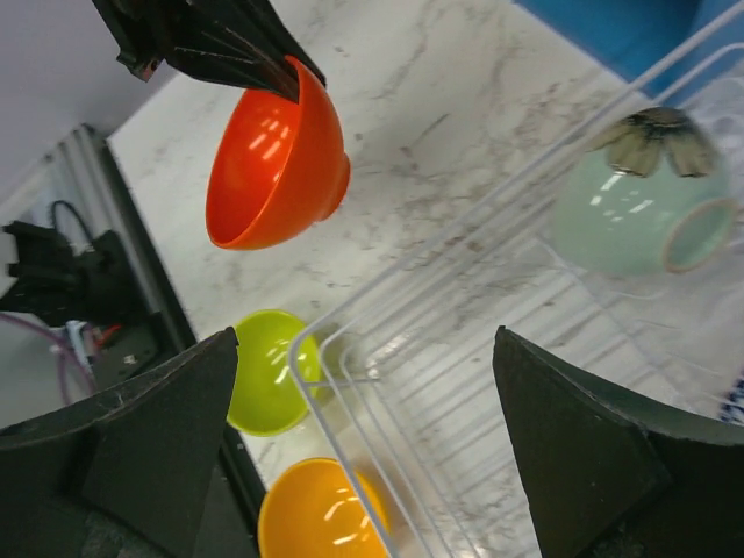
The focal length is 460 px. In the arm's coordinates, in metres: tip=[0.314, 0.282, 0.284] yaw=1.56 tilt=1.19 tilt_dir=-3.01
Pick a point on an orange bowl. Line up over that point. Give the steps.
Orange bowl: at (283, 188)
Spot straight below the gripper: (470, 391)
Offset right in the picture ~ -0.050 m
Offset up in the picture ~ 0.079 m
Picture right, in the arm's axes = (cos(yaw), sin(yaw)) = (cos(1.56), sin(1.56)) = (0.011, 1.000)
Picture up, in the arm's axes = (-sin(yaw), cos(yaw)) = (-1.000, 0.011)
Move = offset right * picture right + offset up * picture up = -0.050 * (0.011, 1.000) + 0.079 * (-1.000, 0.011) = (-0.080, -0.049) m
Goal = tip + move = (0.314, 0.282) + (-0.080, -0.049) = (0.234, 0.233) m
Length of the move = sqrt((-0.080)**2 + (-0.049)**2) = 0.094 m
Lined up before the move (within 0.02 m)? 0.094 >= 0.02, so no
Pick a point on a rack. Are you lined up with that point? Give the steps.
Rack: at (412, 417)
Spot straight below the gripper: (470, 391)
Offset right in the picture ~ -0.053 m
Offset up in the picture ~ -0.022 m
Picture right, in the arm's axes = (cos(yaw), sin(yaw)) = (cos(1.56), sin(1.56)) = (0.011, 1.000)
Picture up, in the arm's axes = (-sin(yaw), cos(yaw)) = (-1.000, 0.011)
Move = offset right * picture right + offset up * picture up = -0.053 * (0.011, 1.000) + (-0.022) * (-1.000, 0.011) = (0.021, -0.053) m
Goal = tip + move = (0.314, 0.282) + (0.021, -0.053) = (0.335, 0.229) m
Length of the move = sqrt(0.021**2 + (-0.053)**2) = 0.057 m
Lined up (within 0.02 m)? 0.057 >= 0.02, so no
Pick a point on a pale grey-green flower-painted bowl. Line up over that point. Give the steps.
Pale grey-green flower-painted bowl: at (646, 206)
Spot straight below the gripper: (470, 391)
Offset right in the picture ~ 0.127 m
Offset up in the picture ~ 0.095 m
Picture right, in the arm's axes = (cos(yaw), sin(yaw)) = (cos(1.56), sin(1.56)) = (0.011, 1.000)
Picture up, in the arm's axes = (-sin(yaw), cos(yaw)) = (-1.000, 0.011)
Move = offset right * picture right + offset up * picture up = 0.127 * (0.011, 1.000) + 0.095 * (-1.000, 0.011) = (-0.094, 0.128) m
Goal = tip + move = (0.314, 0.282) + (-0.094, 0.128) = (0.220, 0.410) m
Length of the move = sqrt((-0.094)**2 + 0.128**2) = 0.159 m
Lined up before the move (within 0.02 m)? 0.159 >= 0.02, so no
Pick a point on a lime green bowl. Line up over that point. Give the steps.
Lime green bowl: at (267, 403)
Spot straight below the gripper: (470, 391)
Offset right in the picture ~ -0.182 m
Offset up in the picture ~ -0.008 m
Picture right, in the arm's axes = (cos(yaw), sin(yaw)) = (cos(1.56), sin(1.56)) = (0.011, 1.000)
Picture up, in the arm's axes = (-sin(yaw), cos(yaw)) = (-1.000, 0.011)
Move = offset right * picture right + offset up * picture up = -0.182 * (0.011, 1.000) + (-0.008) * (-1.000, 0.011) = (0.006, -0.182) m
Goal = tip + move = (0.314, 0.282) + (0.006, -0.182) = (0.320, 0.100) m
Length of the move = sqrt(0.006**2 + (-0.182)**2) = 0.182 m
Lined up before the move (within 0.02 m)? 0.182 >= 0.02, so no
